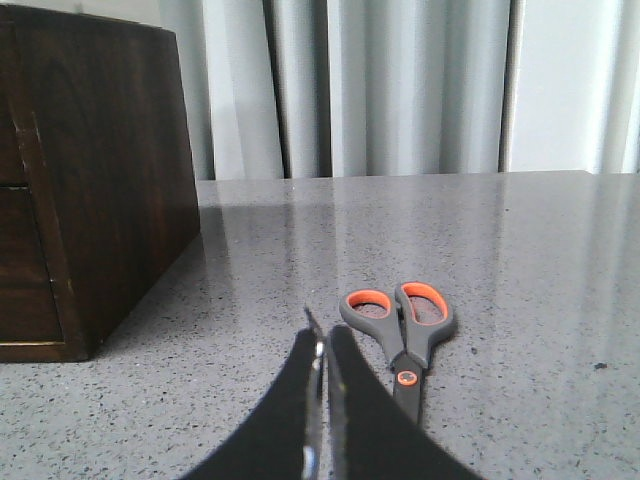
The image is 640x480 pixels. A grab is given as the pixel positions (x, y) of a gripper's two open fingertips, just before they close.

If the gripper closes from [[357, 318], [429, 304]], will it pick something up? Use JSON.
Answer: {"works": false, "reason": "too_narrow"}

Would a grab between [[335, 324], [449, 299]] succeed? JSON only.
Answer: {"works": true}

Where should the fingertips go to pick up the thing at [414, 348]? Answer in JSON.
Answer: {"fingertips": [[358, 340], [463, 310]]}

